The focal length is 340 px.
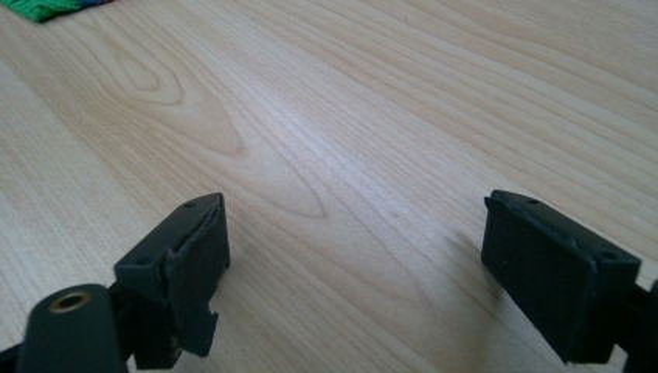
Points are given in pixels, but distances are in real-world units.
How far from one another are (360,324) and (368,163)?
0.055 m

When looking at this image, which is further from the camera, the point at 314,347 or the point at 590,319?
the point at 314,347

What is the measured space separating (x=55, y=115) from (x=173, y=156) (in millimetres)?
55

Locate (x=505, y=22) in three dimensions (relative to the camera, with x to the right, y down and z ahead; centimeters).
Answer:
(8.5, -7.9, 16.1)

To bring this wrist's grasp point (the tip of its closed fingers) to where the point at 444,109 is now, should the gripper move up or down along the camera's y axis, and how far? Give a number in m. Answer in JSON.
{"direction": "up", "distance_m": 0.037}

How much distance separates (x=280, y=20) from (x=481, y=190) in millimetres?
119

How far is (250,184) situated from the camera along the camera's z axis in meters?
0.119

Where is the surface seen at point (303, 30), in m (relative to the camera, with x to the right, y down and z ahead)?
(-0.012, -0.073, 0.158)

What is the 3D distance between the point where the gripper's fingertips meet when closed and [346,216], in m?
0.005

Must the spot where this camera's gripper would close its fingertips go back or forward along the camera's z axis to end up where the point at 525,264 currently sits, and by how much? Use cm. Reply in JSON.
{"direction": "back", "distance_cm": 3.8}

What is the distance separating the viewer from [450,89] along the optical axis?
0.141m

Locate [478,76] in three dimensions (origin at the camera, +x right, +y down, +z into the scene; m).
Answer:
(0.064, -0.047, 0.144)

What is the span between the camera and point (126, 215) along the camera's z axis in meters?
0.113

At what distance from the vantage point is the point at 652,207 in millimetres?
116

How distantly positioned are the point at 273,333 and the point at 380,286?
34 millimetres

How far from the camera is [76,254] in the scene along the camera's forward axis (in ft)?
0.351

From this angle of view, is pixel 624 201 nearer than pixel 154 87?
Yes

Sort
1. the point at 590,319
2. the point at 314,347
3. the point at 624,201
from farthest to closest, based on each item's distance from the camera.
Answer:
the point at 624,201
the point at 314,347
the point at 590,319

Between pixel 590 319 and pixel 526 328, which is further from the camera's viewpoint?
pixel 526 328

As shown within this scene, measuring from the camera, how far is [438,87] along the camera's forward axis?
0.141 metres

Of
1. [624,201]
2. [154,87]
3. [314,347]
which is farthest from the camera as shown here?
[154,87]

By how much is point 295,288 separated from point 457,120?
8.9cm

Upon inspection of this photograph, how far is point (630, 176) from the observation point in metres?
0.122

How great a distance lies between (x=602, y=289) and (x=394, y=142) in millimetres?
81

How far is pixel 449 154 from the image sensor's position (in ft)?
0.411

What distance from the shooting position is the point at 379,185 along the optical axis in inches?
4.68

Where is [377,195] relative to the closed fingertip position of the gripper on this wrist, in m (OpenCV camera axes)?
(0.008, -0.003, 0.005)
